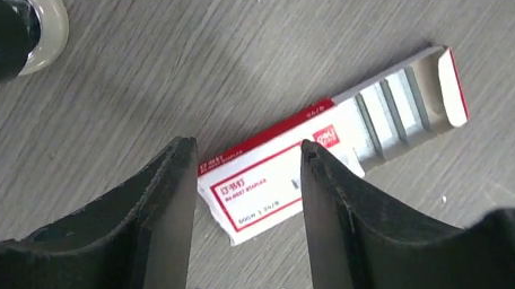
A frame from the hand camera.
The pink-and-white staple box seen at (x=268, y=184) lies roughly 1.7 in from the fingertips.
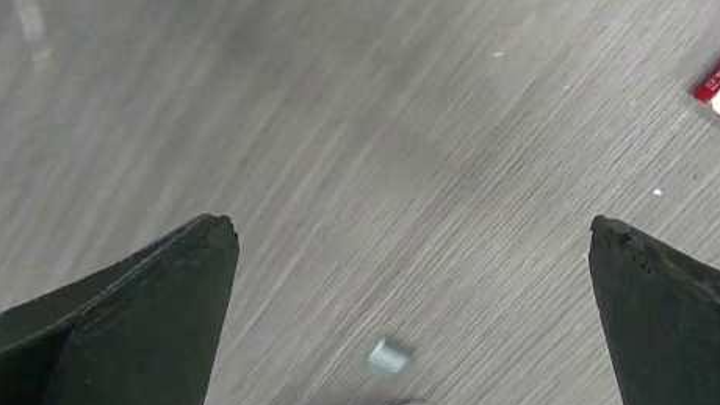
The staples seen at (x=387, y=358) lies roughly 4.4 in from the fingertips.
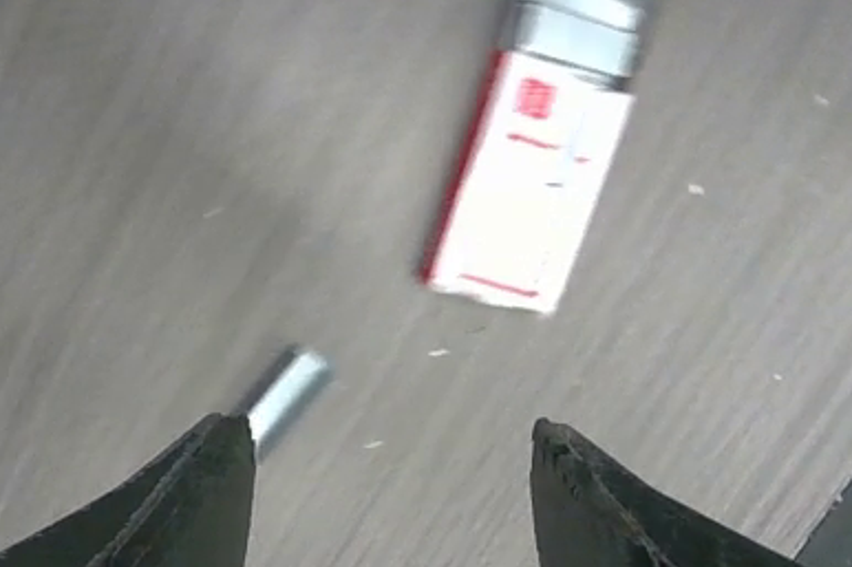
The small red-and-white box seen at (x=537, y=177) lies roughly 4.6 in from the fingertips.
